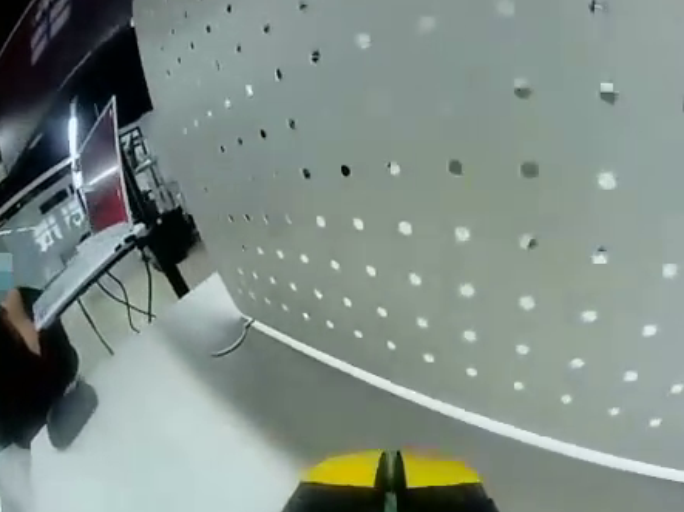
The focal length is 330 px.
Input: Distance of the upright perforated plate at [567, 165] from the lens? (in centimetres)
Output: It's about 8 cm away.
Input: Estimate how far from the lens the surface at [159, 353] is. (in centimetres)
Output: Looks like 35 cm.
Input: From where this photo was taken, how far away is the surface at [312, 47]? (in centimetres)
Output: Looks like 11 cm.
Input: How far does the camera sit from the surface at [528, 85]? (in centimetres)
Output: I'd say 7 cm.
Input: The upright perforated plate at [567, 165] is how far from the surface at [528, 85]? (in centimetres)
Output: Best guess: 3 cm.
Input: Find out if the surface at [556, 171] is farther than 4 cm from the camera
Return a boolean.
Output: True
